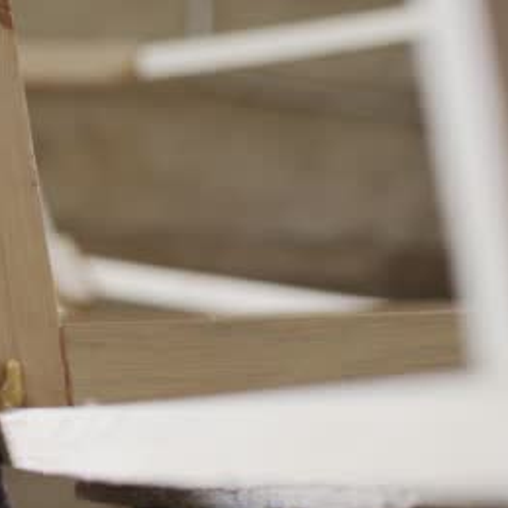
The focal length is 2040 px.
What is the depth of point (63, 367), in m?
1.121
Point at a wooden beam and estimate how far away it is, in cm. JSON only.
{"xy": [252, 352], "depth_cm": 117.3}
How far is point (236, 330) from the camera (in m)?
1.170
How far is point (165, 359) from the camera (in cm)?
116.6
